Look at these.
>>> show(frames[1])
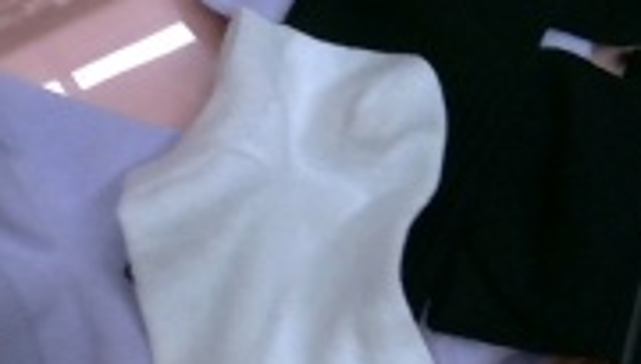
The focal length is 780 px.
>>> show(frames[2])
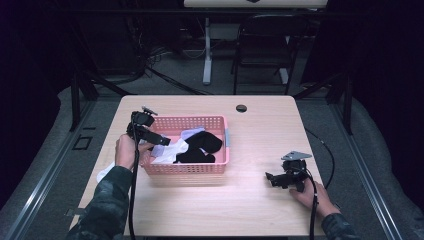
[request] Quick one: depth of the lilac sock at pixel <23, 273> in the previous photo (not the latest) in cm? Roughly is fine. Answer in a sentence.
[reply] The distance between the camera and the lilac sock at pixel <23, 273> in the previous photo (not the latest) comes out to 19 centimetres.
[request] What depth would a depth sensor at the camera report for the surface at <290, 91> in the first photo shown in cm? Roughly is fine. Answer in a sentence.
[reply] The camera is separated from the surface at <290, 91> in the first photo shown by 21 centimetres.
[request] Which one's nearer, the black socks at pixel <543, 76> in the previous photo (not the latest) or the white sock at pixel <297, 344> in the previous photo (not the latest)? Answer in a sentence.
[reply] Of the white sock at pixel <297, 344> in the previous photo (not the latest) and the black socks at pixel <543, 76> in the previous photo (not the latest), the one nearer the lens is the white sock.
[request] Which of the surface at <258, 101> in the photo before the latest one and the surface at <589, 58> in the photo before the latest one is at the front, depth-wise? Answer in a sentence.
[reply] Between the surface at <258, 101> in the photo before the latest one and the surface at <589, 58> in the photo before the latest one, the one more in the foreground is the surface at <258, 101> in the photo before the latest one.
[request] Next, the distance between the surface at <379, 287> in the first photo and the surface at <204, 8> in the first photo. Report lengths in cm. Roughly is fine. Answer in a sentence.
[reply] The actual distance between the surface at <379, 287> in the first photo and the surface at <204, 8> in the first photo is close to 10 centimetres.
